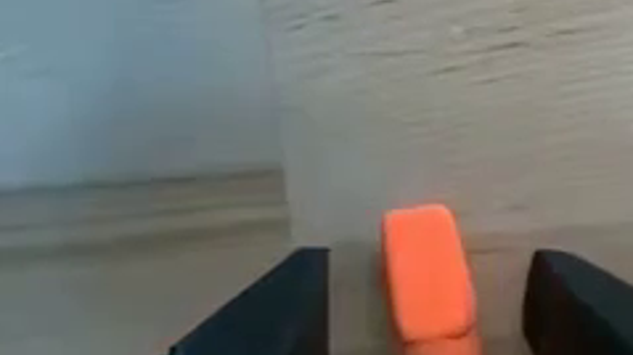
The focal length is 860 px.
From the image, estimate how long the orange eraser near (x=427, y=276) really is.
Options: 4.0in | 0.6in | 1.1in | 2.1in
=> 0.6in
How far back from the lens is the orange eraser near (x=427, y=276)?
Options: 6.2in | 9.7in | 4.0in
=> 4.0in
